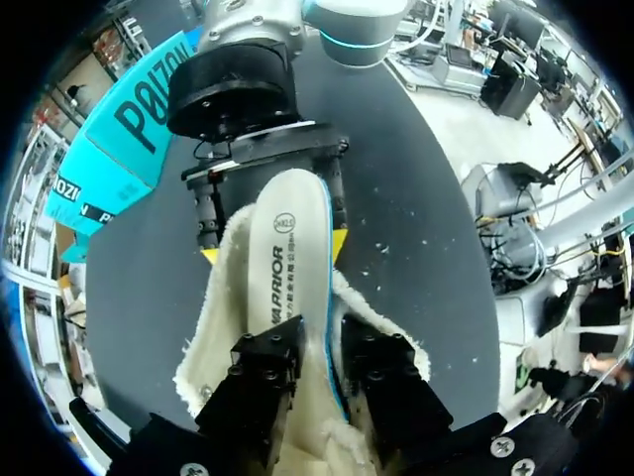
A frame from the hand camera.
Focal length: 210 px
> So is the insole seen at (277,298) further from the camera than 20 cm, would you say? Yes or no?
no
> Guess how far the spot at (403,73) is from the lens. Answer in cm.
The spot at (403,73) sits about 123.8 cm away.
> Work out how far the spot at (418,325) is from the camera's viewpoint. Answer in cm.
Around 15.5 cm.
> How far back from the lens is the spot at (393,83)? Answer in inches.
Depth: 9.7 in.
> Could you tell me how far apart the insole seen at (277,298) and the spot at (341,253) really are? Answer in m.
The distance is about 0.074 m.
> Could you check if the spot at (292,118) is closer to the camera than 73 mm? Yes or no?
no
